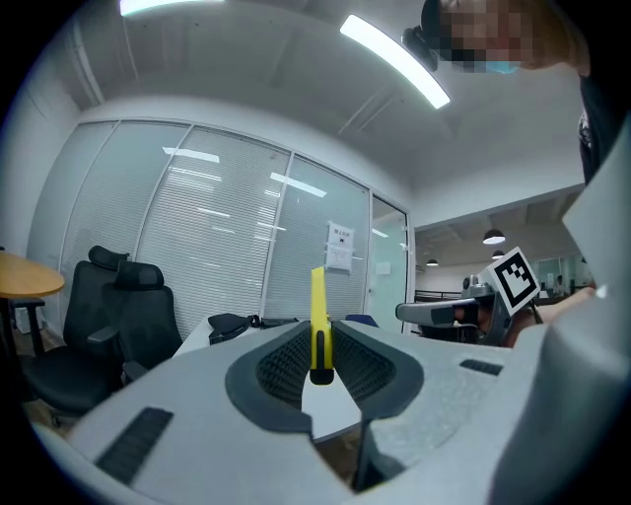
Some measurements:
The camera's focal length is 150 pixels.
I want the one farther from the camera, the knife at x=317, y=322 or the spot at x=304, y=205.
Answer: The more distant is the spot at x=304, y=205.
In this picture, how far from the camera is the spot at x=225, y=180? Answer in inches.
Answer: The spot at x=225, y=180 sits about 41.2 in away.
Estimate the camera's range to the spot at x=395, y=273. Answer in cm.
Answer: Depth: 192.0 cm.
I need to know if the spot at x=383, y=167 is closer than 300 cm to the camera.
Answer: yes
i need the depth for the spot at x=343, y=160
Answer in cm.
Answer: 167.6 cm, roughly.
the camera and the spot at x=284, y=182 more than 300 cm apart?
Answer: no
